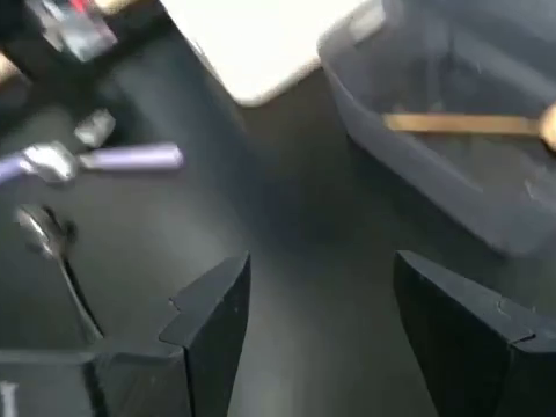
If you measured straight from the point at <89, 63> to the point at <452, 372> with a ruler, what would you get?
=> 51 centimetres
Estimate depth: the point at <89, 63>.
=> 46 centimetres
Tell me the distance from the viewpoint to the point at <452, 372>.
=> 8 centimetres
What's the distance to the point at <356, 374> from the camera position?
=> 22 centimetres
